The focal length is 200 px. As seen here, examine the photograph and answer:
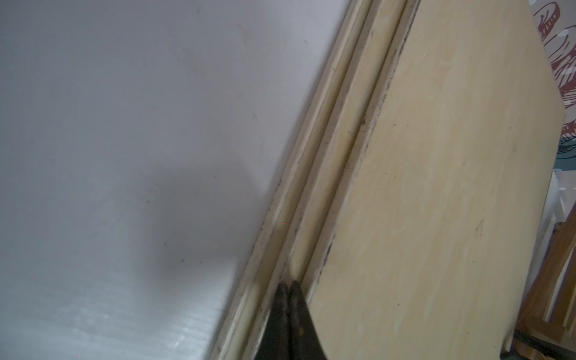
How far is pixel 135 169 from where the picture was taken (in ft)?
0.263

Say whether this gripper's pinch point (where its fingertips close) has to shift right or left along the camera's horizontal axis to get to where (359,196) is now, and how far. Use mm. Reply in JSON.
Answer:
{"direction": "right", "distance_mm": 39}

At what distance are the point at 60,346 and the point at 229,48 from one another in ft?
0.418

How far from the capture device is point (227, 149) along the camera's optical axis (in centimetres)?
9.6

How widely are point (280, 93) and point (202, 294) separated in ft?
0.329

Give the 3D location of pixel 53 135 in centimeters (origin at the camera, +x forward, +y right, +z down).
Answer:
(6.9, -8.0, -1.3)

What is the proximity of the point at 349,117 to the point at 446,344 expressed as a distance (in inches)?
7.77

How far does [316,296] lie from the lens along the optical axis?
10.2 centimetres

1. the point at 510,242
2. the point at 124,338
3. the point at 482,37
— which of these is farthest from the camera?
the point at 510,242

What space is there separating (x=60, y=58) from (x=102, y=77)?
0.46 inches

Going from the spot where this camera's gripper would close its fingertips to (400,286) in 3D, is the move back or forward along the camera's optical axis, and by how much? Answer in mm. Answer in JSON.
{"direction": "forward", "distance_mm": 34}

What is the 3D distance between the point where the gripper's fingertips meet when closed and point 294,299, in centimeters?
1.6

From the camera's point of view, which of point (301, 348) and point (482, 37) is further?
point (482, 37)

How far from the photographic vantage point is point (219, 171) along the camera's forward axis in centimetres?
9.5

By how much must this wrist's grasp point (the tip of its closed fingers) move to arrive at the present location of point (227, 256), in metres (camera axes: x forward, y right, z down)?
(0.005, -0.029, -0.013)

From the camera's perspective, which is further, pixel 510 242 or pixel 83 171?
pixel 510 242

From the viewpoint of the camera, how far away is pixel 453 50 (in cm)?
14.3

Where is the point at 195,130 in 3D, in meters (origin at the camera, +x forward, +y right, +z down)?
(0.089, -0.040, -0.019)

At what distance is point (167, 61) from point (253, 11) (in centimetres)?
4.7

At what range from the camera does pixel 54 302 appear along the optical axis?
0.072m

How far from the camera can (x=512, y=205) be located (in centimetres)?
20.8

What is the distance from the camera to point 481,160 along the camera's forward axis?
0.559ft

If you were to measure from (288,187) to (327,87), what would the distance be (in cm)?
5.2

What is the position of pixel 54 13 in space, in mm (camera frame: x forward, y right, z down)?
(67, -77, -51)

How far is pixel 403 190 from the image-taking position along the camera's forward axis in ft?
0.410

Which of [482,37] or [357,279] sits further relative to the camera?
[482,37]

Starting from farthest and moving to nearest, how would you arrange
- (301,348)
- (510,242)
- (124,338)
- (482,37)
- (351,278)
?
(510,242) > (482,37) > (351,278) > (124,338) > (301,348)
